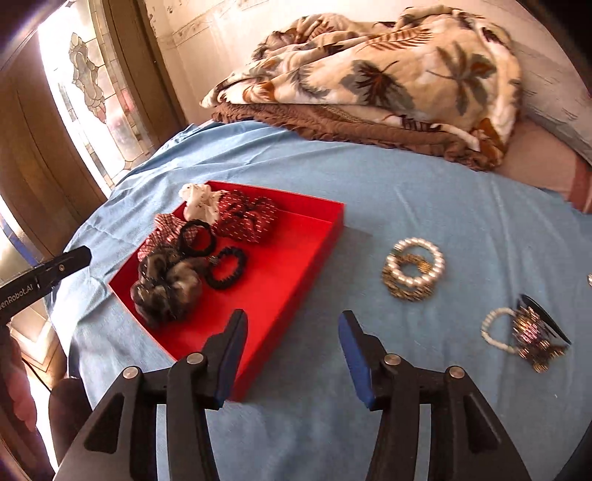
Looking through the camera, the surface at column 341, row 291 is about 223 mm away.
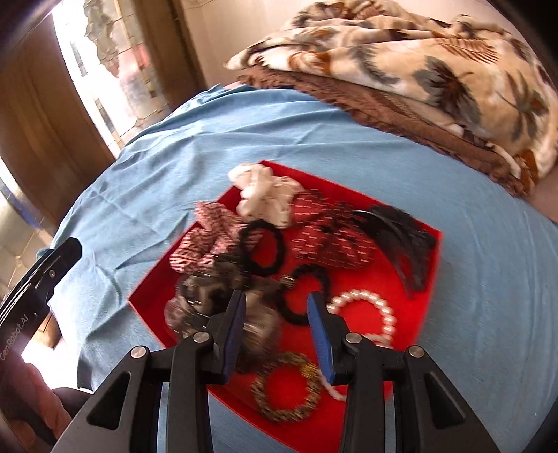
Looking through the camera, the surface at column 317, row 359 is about 156 mm away.
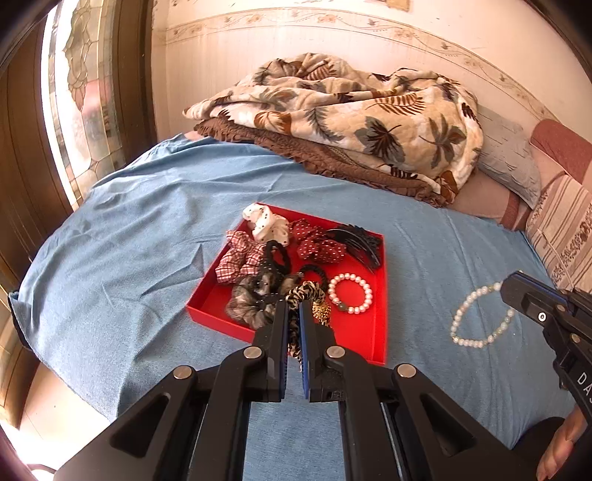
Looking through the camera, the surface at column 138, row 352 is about 190 mm away.
